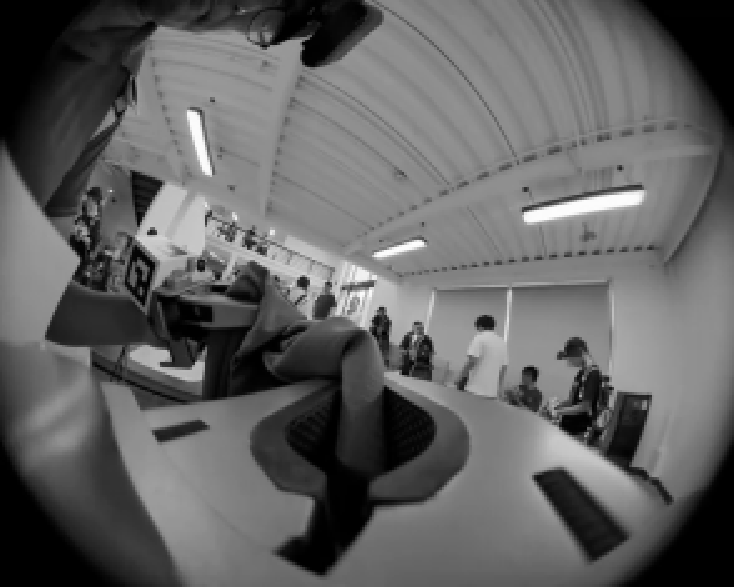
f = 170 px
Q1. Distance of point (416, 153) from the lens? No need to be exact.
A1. Roughly 1.3 m.

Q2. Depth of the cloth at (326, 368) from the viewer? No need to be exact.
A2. Roughly 0.1 m.

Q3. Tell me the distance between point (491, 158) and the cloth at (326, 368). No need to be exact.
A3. Roughly 1.9 m.

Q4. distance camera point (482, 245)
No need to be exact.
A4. Roughly 2.4 m.

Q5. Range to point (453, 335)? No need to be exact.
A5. Roughly 3.4 m.

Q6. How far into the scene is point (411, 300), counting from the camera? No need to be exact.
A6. Roughly 4.5 m.

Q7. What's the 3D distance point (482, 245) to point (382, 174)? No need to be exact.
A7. Roughly 1.9 m.

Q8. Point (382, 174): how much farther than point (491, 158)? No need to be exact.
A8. Roughly 0.6 m.

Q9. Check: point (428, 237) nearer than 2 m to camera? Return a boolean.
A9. False

